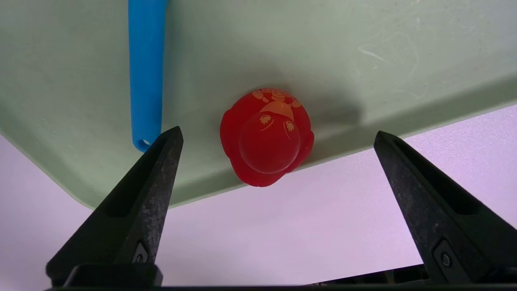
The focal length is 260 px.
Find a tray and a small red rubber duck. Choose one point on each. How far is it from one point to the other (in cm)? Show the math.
Tray: pixel (394, 66), depth ≈ 12.4 cm
Small red rubber duck: pixel (266, 133), depth ≈ 10.7 cm
Offset across the image ≈ 7.0 cm
Depth offset = 12.4 − 10.7 = 1.7 cm
Total distance = √(offset across the image² + depth offset²) = √(7.0² + 1.7²) = 7.2 cm
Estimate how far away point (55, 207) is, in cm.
19.3
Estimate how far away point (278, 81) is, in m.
0.131
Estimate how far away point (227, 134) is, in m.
0.123
